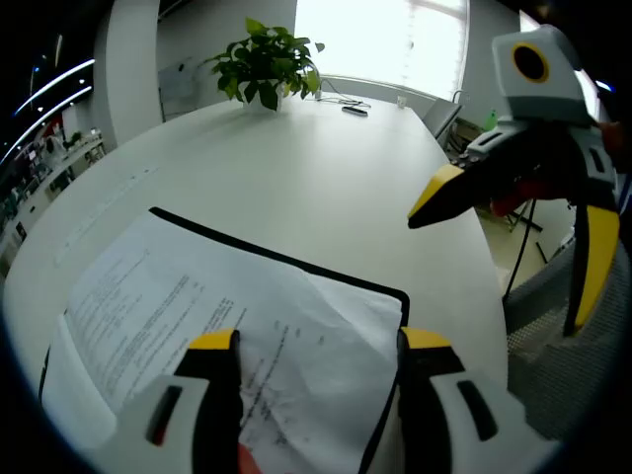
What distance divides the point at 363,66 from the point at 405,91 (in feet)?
1.63

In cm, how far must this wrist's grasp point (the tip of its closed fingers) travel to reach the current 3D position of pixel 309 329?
1.1

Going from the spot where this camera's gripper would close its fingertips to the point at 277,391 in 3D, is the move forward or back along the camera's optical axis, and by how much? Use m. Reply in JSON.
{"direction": "back", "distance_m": 0.023}

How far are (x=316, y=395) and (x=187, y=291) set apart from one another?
4.63 inches

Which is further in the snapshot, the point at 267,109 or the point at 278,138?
the point at 267,109

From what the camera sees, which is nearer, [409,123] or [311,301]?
[311,301]

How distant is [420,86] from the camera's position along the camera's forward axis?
153.8 cm

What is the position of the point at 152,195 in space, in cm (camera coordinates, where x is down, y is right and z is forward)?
(-6.4, -25.3, 23.8)

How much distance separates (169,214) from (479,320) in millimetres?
351

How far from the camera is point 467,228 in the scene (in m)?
0.23

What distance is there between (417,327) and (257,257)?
0.14 metres

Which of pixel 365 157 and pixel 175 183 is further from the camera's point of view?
pixel 365 157

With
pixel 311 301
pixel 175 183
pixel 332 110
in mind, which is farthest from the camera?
pixel 332 110

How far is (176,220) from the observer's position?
198 millimetres

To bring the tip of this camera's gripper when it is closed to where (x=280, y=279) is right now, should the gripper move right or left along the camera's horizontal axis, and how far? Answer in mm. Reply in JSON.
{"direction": "left", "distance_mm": 31}

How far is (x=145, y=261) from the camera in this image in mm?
147

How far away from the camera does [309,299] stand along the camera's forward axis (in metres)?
0.14

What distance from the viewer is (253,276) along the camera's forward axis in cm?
14.8

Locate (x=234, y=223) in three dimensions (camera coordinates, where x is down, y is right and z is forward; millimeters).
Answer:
(-14, -87, 203)

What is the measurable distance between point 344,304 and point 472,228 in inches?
8.94

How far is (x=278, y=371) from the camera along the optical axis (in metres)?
0.10

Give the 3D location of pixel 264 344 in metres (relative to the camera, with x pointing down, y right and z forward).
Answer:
(0.065, -0.033, 0.113)

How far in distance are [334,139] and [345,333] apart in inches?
15.77

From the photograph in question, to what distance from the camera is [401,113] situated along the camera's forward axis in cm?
94.4

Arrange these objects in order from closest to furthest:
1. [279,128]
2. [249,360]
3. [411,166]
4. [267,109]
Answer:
[249,360] < [411,166] < [279,128] < [267,109]

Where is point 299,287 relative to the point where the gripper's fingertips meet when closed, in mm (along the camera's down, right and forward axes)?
(-23, -17, 26)

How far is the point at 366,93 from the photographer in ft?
5.63
